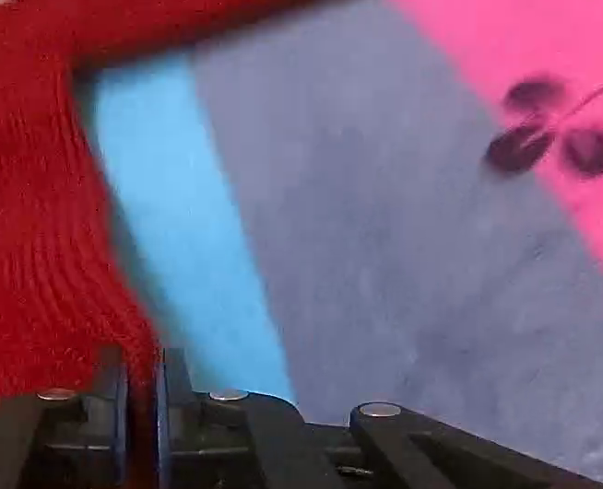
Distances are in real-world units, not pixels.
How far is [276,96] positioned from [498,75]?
0.365ft

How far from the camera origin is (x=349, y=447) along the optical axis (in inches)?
3.62

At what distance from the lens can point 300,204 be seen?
0.294 m

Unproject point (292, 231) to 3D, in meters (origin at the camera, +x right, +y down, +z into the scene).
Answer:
(-0.004, -0.005, 0.287)

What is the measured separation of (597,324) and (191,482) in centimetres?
17.8

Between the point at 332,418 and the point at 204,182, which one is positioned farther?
the point at 204,182

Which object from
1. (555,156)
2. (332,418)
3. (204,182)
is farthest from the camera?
(204,182)

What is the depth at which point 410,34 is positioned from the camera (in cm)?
34.2

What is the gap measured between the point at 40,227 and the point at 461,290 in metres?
0.200

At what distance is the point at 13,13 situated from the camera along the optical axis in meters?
0.446

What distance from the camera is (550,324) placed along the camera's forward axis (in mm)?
231

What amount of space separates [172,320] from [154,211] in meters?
0.063

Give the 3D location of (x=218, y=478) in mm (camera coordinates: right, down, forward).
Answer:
(-11, 33, 94)

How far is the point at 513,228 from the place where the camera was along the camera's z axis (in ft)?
0.842

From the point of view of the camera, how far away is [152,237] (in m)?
0.307

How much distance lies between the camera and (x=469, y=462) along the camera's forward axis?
0.086m

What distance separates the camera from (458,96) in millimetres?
307

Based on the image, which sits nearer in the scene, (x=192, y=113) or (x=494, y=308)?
(x=494, y=308)

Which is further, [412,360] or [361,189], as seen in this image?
[361,189]

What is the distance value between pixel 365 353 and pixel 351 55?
0.168 m

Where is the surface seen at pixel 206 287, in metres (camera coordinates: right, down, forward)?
(-0.039, 0.018, 0.282)

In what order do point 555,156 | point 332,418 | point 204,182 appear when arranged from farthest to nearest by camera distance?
point 204,182 > point 555,156 > point 332,418

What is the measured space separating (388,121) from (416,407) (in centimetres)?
13.6
